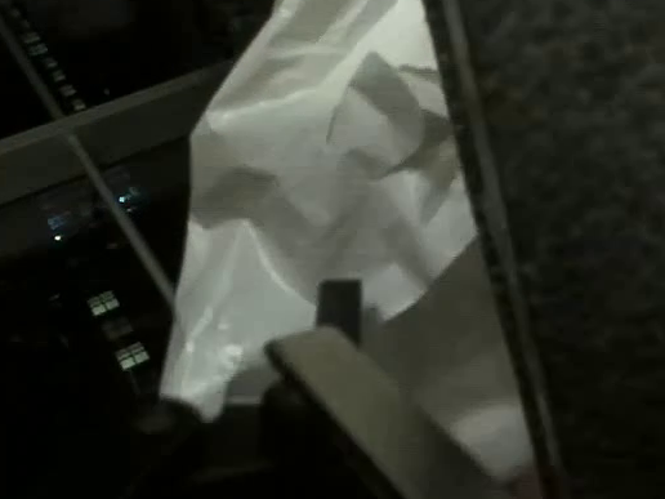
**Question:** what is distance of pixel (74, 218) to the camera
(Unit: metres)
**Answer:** It's 2.562 metres away.

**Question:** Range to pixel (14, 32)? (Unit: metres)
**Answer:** Approximately 3.139 metres.

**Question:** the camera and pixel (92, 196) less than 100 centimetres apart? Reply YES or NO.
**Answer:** NO

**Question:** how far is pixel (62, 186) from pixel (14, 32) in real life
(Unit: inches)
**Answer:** Roughly 34.9 inches in a straight line.

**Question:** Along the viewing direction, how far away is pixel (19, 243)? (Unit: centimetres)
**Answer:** It's 252.2 centimetres away.

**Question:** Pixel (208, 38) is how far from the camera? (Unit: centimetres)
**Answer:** Roughly 300.5 centimetres from the viewpoint.

